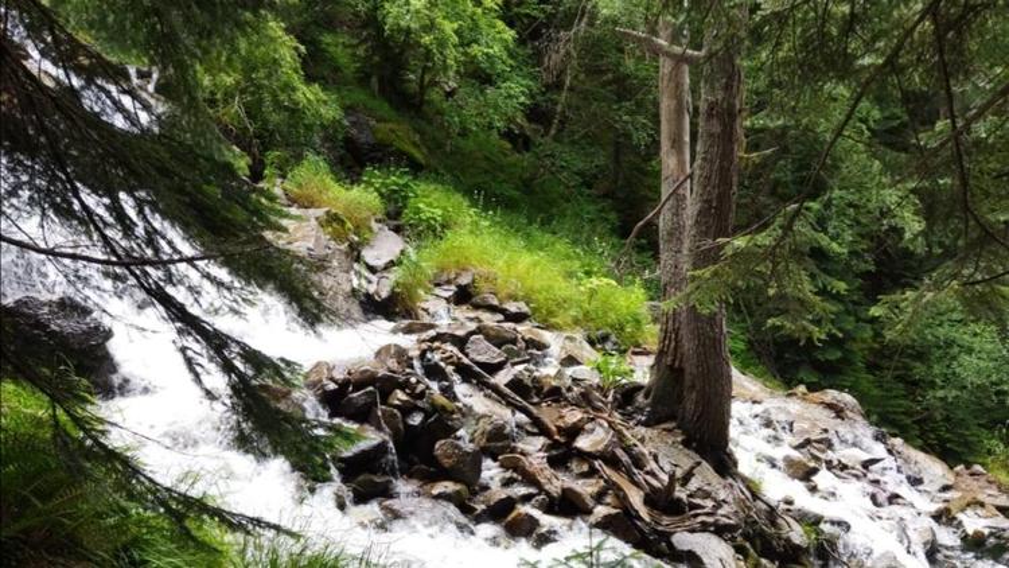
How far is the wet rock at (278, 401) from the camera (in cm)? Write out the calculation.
Edge pixels: (256, 386), (304, 409)
True size ≈ 34.2 cm
Size in the image = √((304 − 256)² + (409 − 386)²) = 53 px
Focal length ≈ 730 px
Depth = focal length × true size ÷ size in the image = 730 × 34.2 ÷ 53 = 471.1 cm
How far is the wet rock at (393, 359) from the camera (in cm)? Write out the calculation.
Edge pixels: (374, 358), (411, 358)
True size ≈ 32.2 cm
Size in the image = 411 − 374 = 37 px
Depth = focal length × true size ÷ size in the image = 730 × 32.2 ÷ 37 = 635.3 cm
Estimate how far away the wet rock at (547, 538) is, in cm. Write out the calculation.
Edge pixels: (531, 541), (558, 531)
True size ≈ 19.2 cm
Size in the image = √((558 − 531)² + (541 − 531)²) = 29 px
Depth = focal length × true size ÷ size in the image = 730 × 19.2 ÷ 29 = 483.3 cm
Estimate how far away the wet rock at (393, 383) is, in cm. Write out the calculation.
Edge pixels: (374, 384), (407, 384)
True size ≈ 26.3 cm
Size in the image = 407 − 374 = 33 px
Depth = focal length × true size ÷ size in the image = 730 × 26.3 ÷ 33 = 581.8 cm
